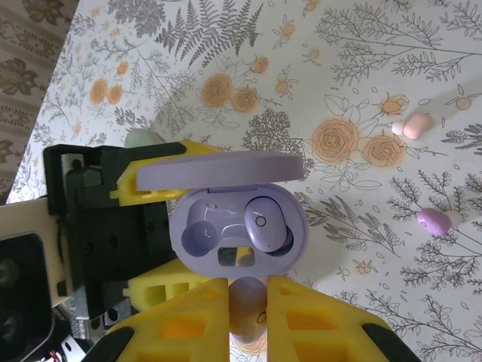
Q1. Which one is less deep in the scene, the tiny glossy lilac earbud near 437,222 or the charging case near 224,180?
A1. charging case

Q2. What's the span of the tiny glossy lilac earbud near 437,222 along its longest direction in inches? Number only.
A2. 1.1

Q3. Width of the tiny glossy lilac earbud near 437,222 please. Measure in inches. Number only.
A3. 0.7

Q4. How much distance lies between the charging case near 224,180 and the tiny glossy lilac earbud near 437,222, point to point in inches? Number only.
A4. 7.5

